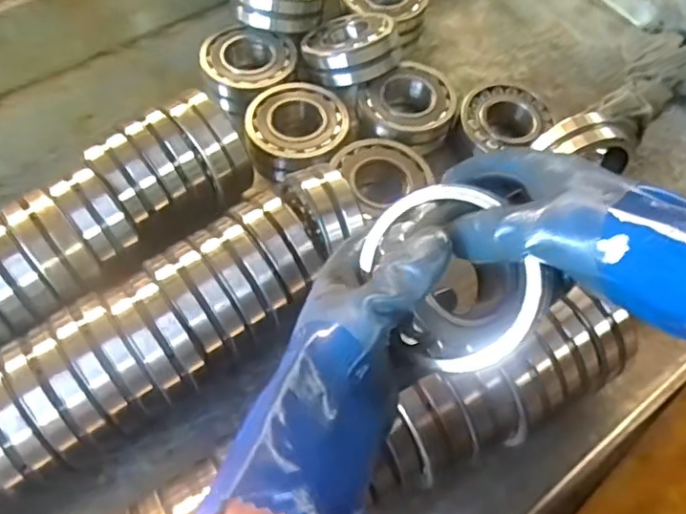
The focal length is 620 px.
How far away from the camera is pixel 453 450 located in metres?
0.484

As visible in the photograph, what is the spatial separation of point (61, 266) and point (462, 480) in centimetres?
40.0

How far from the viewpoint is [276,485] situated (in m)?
0.284

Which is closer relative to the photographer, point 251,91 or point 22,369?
point 22,369

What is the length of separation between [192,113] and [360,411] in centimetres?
38.4

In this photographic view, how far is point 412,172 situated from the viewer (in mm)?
687

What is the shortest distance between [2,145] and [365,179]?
1.370 feet

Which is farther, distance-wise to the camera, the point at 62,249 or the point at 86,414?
the point at 62,249

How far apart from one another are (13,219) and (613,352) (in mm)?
525

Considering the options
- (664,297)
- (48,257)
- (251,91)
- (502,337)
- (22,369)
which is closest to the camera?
(664,297)

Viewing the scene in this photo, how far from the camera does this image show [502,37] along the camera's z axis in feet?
2.905

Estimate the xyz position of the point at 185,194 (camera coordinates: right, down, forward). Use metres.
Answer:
(-0.153, -0.061, 0.606)

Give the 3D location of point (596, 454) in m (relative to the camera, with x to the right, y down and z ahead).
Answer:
(0.193, 0.150, 0.474)

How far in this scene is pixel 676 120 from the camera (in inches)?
31.99

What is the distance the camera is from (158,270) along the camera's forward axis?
51.9 centimetres

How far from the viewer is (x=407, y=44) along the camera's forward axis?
87.1 cm

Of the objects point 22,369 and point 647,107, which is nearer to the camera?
point 22,369

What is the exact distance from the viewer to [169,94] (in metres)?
0.764

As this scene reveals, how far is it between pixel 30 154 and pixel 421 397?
53.2 cm

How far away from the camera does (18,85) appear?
2.506 ft

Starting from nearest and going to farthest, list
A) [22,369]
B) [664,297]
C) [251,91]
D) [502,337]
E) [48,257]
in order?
[664,297], [502,337], [22,369], [48,257], [251,91]

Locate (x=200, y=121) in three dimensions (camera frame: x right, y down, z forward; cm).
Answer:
(-13.9, -13.1, 60.4)

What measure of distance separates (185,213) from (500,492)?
15.45 inches
